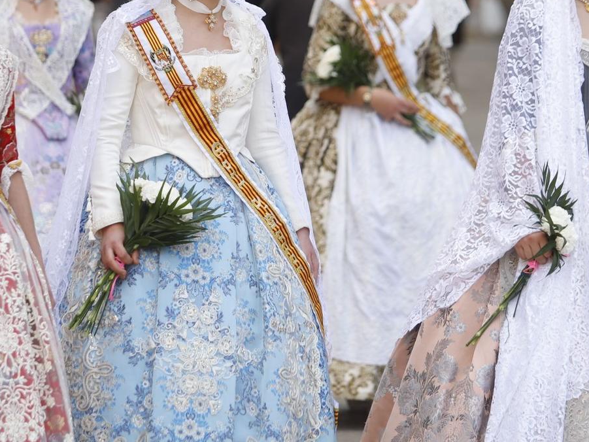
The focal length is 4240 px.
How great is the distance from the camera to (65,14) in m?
17.7

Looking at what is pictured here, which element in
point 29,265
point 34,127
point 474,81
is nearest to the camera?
point 29,265

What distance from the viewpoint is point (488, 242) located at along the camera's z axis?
12277mm

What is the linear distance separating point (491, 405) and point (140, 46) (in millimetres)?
1420

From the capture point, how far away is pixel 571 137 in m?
12.1

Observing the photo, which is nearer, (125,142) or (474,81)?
(125,142)

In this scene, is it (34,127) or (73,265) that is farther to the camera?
(34,127)

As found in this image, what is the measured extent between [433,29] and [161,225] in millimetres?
6002

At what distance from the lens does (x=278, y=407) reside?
36.9 feet

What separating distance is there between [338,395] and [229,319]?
5544 millimetres

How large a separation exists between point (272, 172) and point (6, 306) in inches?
61.2

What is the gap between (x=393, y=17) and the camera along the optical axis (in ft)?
55.7

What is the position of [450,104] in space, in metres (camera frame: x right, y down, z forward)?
(0.64, -0.48, 17.48)

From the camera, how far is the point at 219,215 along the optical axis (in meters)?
11.4

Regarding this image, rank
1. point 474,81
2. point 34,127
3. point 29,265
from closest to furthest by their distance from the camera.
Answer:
point 29,265, point 34,127, point 474,81

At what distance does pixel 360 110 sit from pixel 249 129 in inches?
204

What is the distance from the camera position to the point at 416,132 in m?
17.1

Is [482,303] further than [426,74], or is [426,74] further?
[426,74]

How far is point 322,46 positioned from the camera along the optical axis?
17.1m

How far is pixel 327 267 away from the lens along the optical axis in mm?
17087

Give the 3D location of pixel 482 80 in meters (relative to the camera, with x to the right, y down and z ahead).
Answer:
(1.85, -1.39, 41.75)

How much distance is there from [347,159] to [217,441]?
20.3ft

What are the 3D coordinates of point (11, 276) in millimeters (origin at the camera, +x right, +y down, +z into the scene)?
(-722, 141, 10809)
